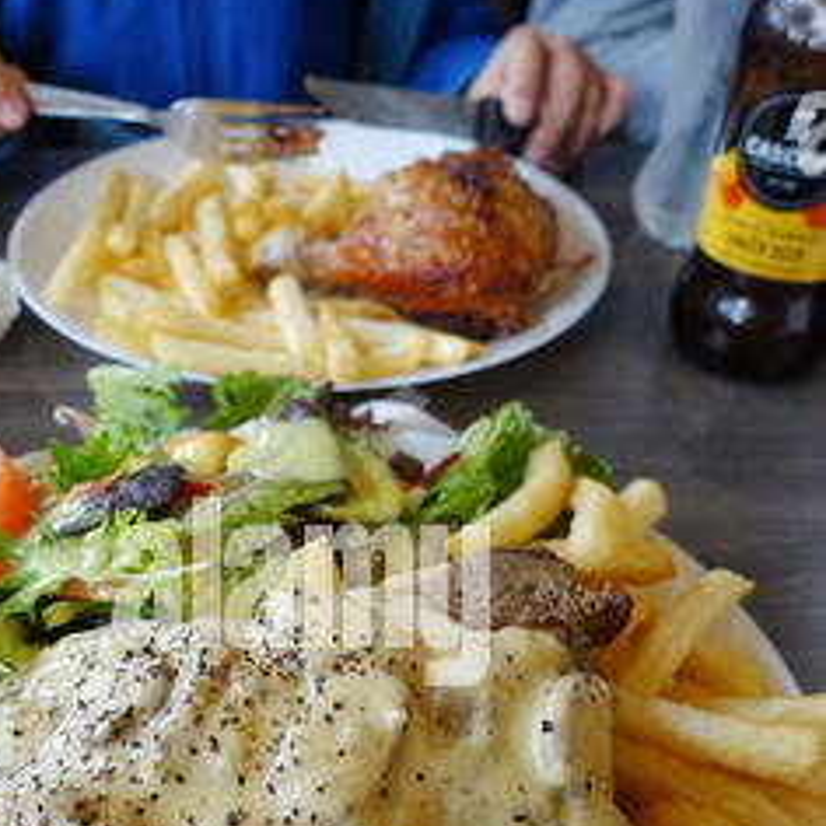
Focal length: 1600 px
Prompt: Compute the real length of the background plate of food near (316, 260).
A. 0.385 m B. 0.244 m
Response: B

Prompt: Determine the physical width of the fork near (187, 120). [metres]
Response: 0.024 m

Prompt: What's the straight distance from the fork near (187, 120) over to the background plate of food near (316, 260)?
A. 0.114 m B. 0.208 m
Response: A

